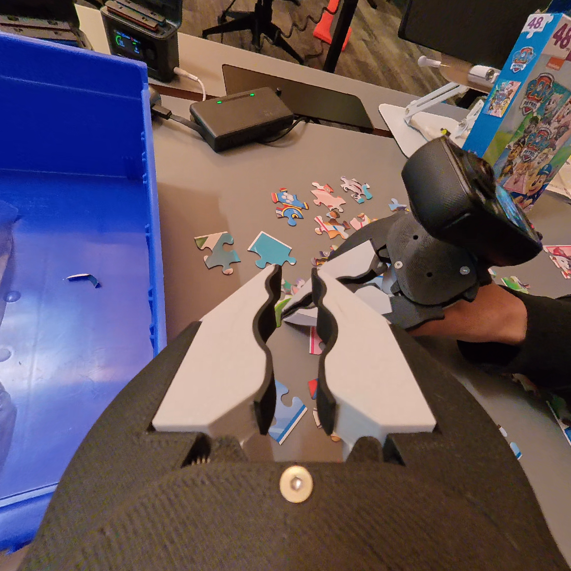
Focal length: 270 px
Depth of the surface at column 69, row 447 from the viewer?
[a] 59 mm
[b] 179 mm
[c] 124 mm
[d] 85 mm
[b] 179 mm
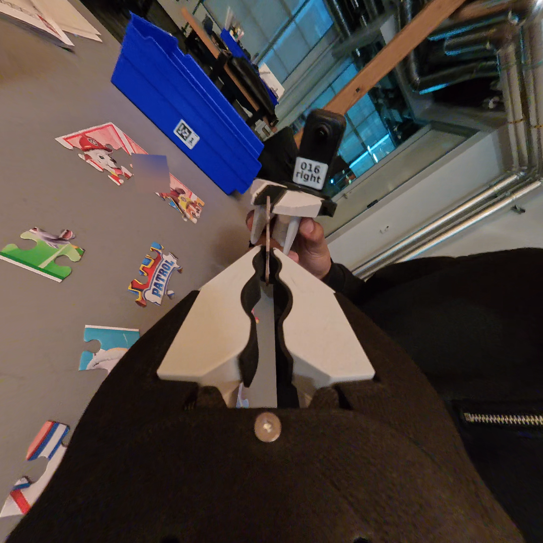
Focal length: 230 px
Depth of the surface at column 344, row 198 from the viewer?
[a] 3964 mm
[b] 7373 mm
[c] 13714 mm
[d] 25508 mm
[a] 3964 mm
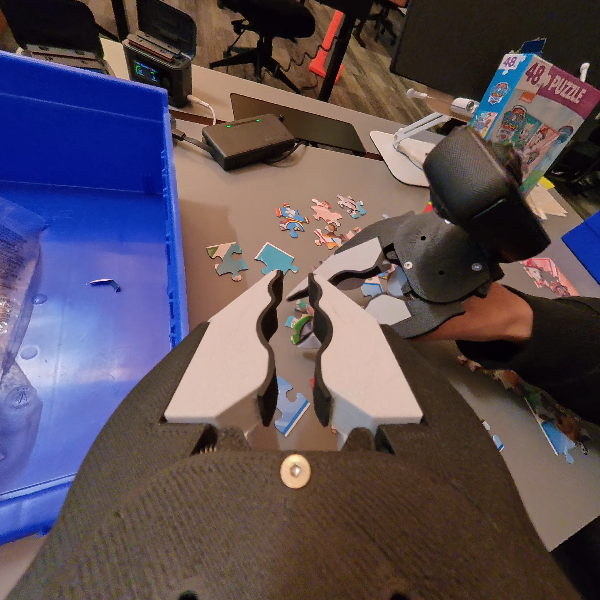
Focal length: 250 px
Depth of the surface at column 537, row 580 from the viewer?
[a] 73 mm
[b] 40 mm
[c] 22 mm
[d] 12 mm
[b] 40 mm
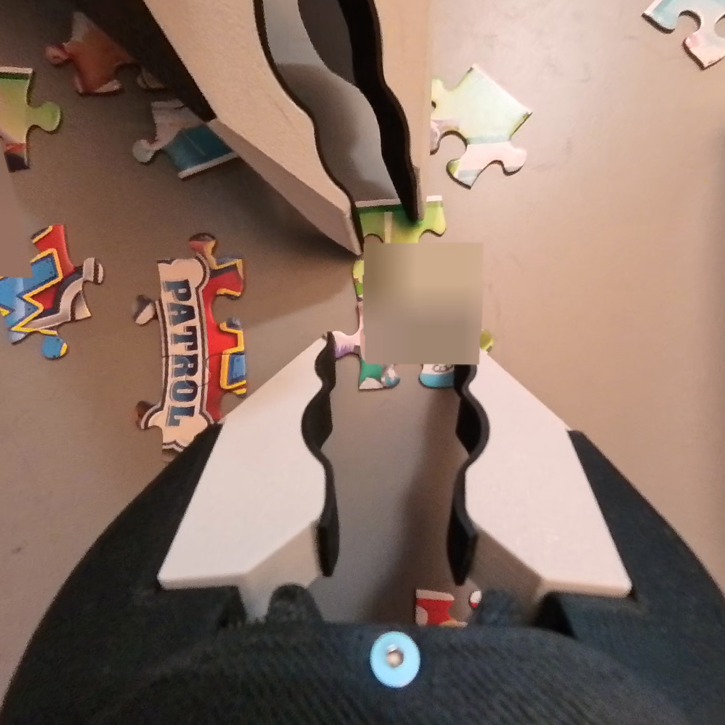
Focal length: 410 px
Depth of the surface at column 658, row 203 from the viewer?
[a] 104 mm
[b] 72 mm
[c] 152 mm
[c] 152 mm
